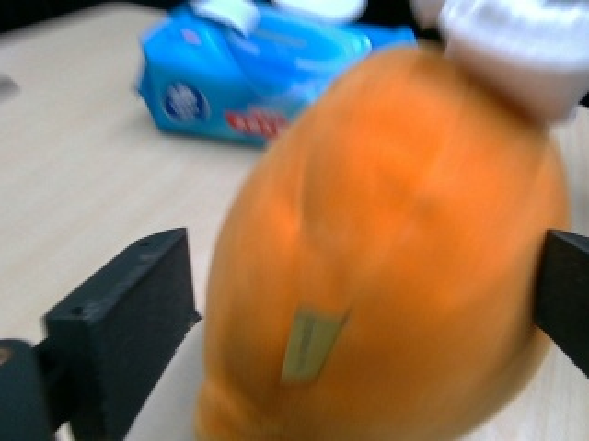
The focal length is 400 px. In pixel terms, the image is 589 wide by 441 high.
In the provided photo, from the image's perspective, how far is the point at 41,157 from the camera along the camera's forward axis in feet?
0.960

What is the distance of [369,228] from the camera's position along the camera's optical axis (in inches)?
2.85

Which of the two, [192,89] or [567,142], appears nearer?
[192,89]

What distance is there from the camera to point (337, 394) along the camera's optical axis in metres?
0.075

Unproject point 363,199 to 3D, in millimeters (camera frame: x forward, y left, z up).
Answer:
(74, -13, 4)

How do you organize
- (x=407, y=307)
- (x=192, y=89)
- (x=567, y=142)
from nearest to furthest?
(x=407, y=307), (x=192, y=89), (x=567, y=142)

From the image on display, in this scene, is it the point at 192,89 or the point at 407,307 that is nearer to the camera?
the point at 407,307

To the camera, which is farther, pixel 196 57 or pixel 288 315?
pixel 196 57

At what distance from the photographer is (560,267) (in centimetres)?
8.0

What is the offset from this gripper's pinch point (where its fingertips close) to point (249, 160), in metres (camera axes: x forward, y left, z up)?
(0.180, 0.052, 0.050)

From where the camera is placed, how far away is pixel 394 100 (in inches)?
3.73

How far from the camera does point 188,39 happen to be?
0.909 ft

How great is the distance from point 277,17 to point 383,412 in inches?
12.19

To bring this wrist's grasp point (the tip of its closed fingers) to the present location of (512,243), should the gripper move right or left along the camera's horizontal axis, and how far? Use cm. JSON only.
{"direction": "right", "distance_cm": 2.5}

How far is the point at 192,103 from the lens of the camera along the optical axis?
0.930 feet

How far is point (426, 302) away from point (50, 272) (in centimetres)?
21.0

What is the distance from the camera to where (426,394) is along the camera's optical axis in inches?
3.08

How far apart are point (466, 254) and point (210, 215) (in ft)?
0.636

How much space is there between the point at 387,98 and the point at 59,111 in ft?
1.082

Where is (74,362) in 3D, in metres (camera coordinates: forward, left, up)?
(0.063, 0.033, -0.022)

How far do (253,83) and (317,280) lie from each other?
218mm

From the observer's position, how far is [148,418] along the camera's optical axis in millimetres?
162

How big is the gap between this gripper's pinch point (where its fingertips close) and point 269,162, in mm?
38

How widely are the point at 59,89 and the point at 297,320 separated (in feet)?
1.253

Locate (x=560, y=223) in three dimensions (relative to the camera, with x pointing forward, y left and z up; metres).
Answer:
(0.089, -0.063, -0.001)

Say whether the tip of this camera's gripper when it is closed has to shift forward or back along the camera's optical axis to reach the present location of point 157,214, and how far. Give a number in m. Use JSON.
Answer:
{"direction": "forward", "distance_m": 0.139}

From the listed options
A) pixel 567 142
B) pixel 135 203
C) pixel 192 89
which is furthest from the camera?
pixel 567 142
